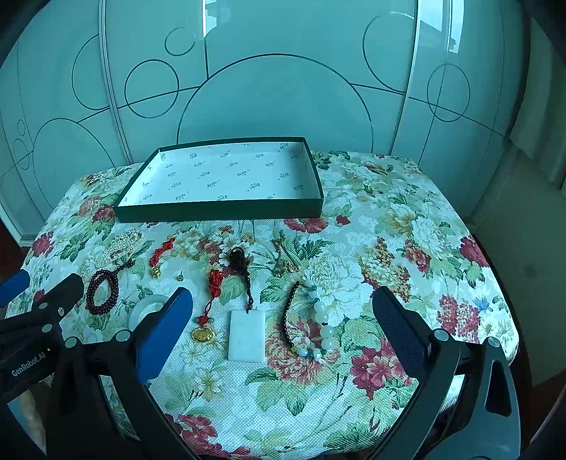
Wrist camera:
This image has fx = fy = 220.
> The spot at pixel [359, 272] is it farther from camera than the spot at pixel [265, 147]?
No
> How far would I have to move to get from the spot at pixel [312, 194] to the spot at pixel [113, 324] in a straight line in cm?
Approx. 34.1 centimetres
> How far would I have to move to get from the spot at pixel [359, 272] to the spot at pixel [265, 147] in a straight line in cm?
Approx. 32.3 centimetres
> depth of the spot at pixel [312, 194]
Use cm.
Approx. 34.2 centimetres
